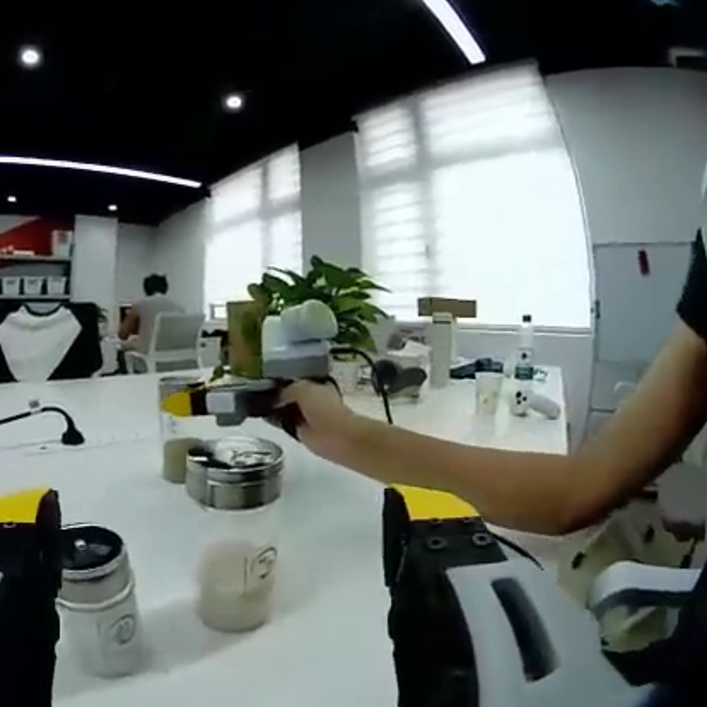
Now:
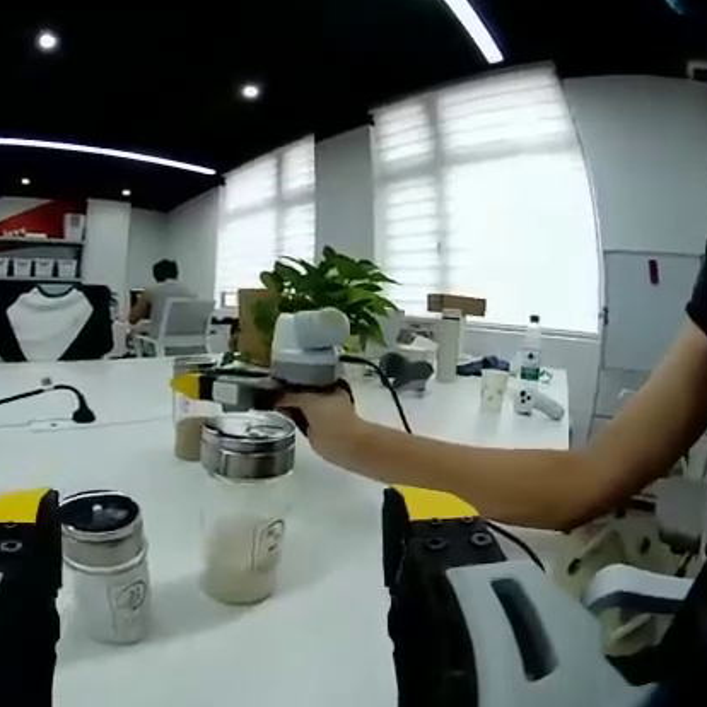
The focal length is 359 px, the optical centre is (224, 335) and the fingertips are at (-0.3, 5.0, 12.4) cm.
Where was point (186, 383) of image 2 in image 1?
[175, 401]
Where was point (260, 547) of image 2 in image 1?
[252, 575]
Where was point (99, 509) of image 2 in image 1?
[83, 545]
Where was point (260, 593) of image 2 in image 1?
[254, 620]
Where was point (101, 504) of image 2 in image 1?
[84, 539]
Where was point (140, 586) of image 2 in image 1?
[129, 620]
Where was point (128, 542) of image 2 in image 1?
[114, 577]
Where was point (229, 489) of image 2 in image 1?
[218, 517]
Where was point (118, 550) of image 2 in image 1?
[104, 586]
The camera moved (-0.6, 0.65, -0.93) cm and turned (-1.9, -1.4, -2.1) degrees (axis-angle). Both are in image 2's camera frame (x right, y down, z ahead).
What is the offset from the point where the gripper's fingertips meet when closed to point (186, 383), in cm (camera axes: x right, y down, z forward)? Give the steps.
Same point in image 1: (175, 401)
Lens distortion: small
With the camera's turn undone = (175, 401) rotated by (1.9, 1.4, 2.1) degrees = (182, 387)
Shift in x = 182 - 186 = -4 px, too small to triangulate
Depth ~ 38.9 cm
Right of the camera = (x - centre x) * depth / focal length = (186 - 224) * 38.9 / 359 = -4.1 cm
Down from the camera = (y - centre y) * depth / focal length = (383 - 335) * 38.9 / 359 = 5.2 cm
Offset = (right, down, depth) - fingertips = (-4.1, 5.2, 38.9) - (-0.3, 5.0, 12.4) = (-3.8, 0.2, 26.5) cm
Between the fingers? no
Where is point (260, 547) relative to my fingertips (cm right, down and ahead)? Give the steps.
Same point in image 1: (252, 575)
Lens distortion: too large to triangulate
Depth ~ 18.1 cm
Right of the camera ~ 2.1 cm
Down from the camera ~ 12.2 cm
Offset = (right, down, depth) - fingertips = (2.1, 12.2, 18.1) - (-0.3, 5.0, 12.4) = (2.4, 7.2, 5.7) cm
Between the fingers? no
